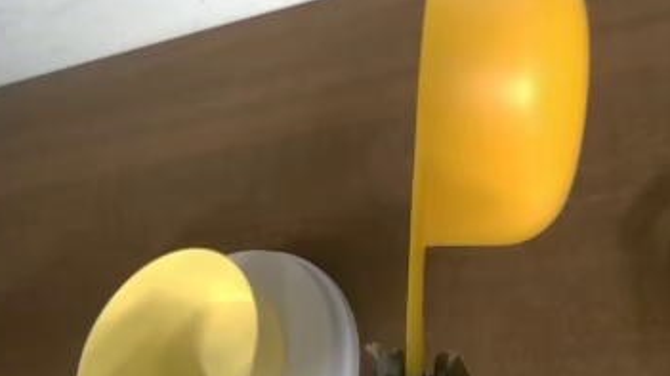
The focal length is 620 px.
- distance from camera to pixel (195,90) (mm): 596
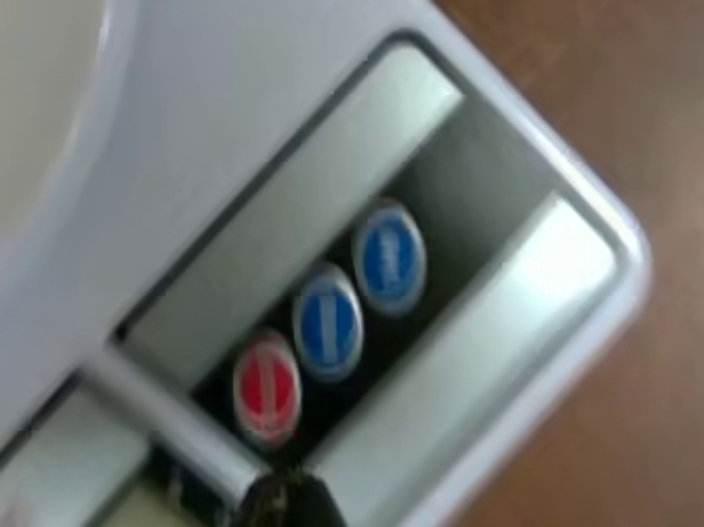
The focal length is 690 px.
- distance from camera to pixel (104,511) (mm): 105
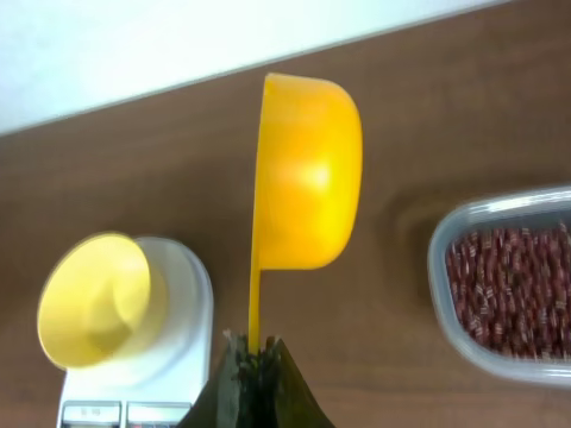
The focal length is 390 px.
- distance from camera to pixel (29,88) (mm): 560
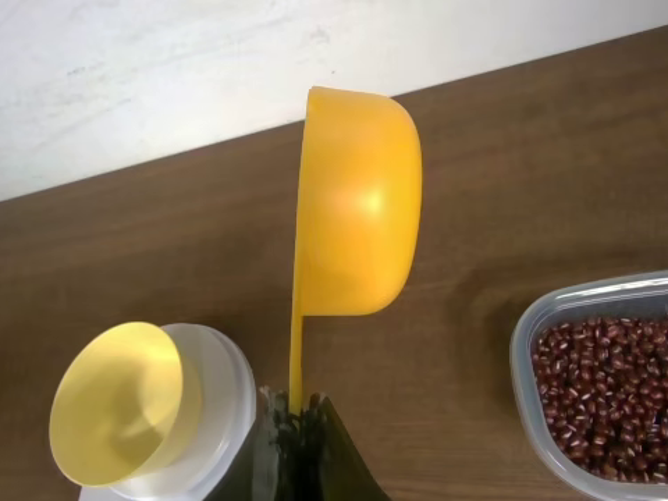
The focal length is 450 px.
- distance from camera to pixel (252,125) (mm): 552
